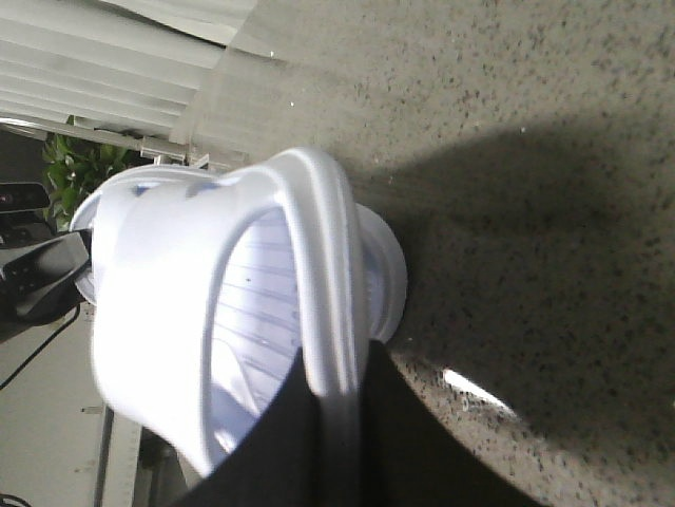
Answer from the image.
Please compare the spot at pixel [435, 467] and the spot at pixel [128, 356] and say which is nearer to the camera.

The closer one is the spot at pixel [435, 467].

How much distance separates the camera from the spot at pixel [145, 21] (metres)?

Looks like 0.885 metres.

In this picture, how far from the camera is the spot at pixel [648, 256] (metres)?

About 0.145 metres from the camera.

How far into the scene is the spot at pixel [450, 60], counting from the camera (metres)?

Around 0.251 metres.

